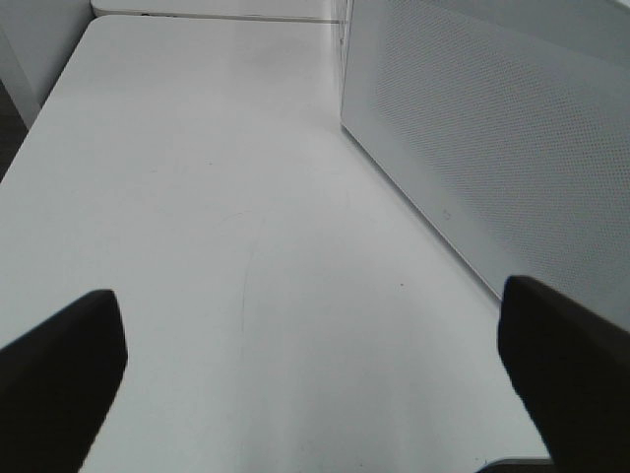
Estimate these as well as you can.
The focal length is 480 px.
Give the depth of the spot at pixel x=112, y=426 relative to the camera.
[A] 15.9 cm
[B] 34.6 cm
[C] 75.4 cm
-> B
Give the depth of the spot at pixel x=135, y=69 relative to the camera.
[A] 63.2 cm
[B] 98.3 cm
-> A
Give the depth of the spot at pixel x=22, y=373 relative to the camera.
[A] 12.2 cm
[B] 8.2 cm
-> B
Give the depth of the spot at pixel x=214, y=434 relative to the camera.
[A] 64.2 cm
[B] 119.3 cm
[C] 34.5 cm
[D] 18.5 cm
-> C
